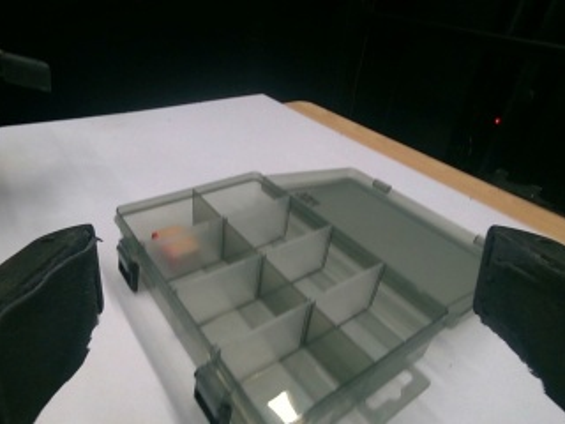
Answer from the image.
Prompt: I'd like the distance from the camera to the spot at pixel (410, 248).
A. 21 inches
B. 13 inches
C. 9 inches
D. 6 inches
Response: B. 13 inches

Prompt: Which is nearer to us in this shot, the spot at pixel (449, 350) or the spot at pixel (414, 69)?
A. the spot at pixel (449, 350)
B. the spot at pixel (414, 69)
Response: A. the spot at pixel (449, 350)

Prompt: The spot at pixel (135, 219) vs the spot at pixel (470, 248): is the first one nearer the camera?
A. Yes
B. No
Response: A. Yes

